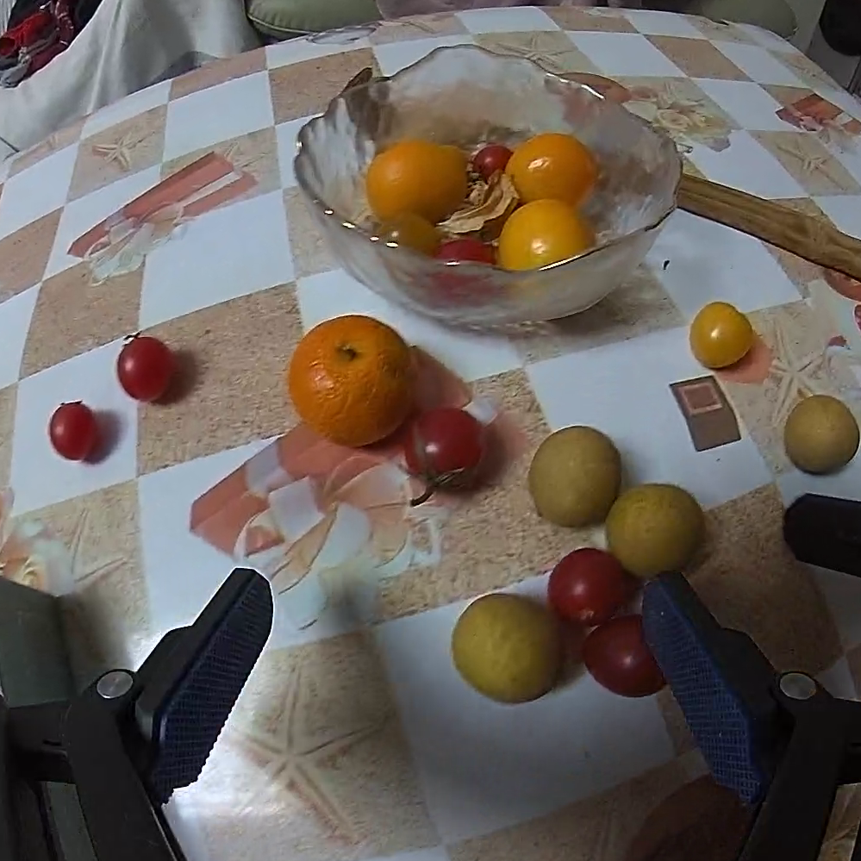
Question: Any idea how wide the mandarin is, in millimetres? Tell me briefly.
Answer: That'd be about 37 mm.

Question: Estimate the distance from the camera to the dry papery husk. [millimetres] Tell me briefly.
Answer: Its depth is about 172 mm.

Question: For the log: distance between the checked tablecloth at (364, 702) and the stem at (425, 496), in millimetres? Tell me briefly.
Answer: That's roughly 60 mm.

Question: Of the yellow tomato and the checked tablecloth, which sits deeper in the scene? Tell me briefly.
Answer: The yellow tomato sits farther back.

